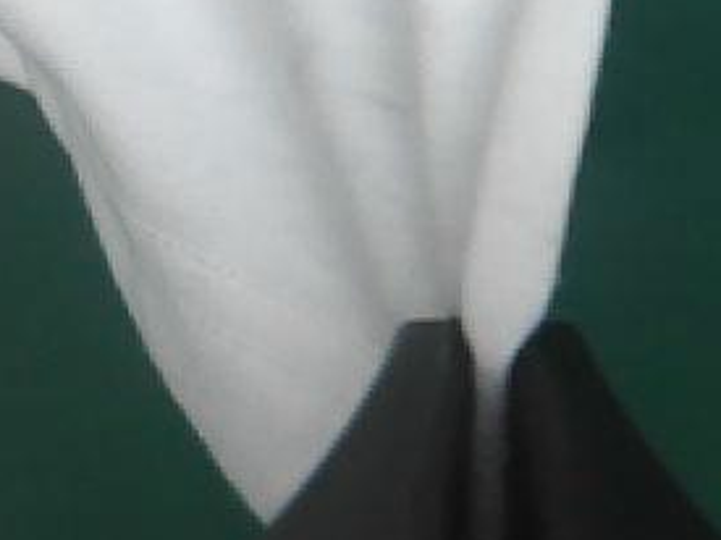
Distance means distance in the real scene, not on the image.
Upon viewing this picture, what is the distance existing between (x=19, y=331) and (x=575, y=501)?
16.3 centimetres

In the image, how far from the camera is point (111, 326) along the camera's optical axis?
22.9cm

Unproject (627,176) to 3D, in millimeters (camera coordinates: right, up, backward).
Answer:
(41, 14, -197)

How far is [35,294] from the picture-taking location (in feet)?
0.756

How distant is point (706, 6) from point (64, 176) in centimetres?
10.8

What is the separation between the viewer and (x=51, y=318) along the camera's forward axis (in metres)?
0.232

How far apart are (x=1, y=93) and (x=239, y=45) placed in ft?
0.211

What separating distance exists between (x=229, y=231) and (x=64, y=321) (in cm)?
6.8

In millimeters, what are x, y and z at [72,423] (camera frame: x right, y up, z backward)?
(-50, -26, -240)

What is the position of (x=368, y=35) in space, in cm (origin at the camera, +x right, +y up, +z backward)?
(0.1, 2.9, -16.0)

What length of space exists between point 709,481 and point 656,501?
131 millimetres

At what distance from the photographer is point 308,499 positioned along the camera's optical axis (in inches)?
3.57

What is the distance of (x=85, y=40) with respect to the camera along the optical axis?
17.7cm

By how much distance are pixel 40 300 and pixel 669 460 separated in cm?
10.9

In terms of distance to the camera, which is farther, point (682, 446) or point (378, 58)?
point (682, 446)

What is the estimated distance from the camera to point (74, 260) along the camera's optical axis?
0.225m

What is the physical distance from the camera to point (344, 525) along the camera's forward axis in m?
0.087

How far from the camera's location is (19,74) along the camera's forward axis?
20.6cm

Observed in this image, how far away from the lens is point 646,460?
0.311 ft
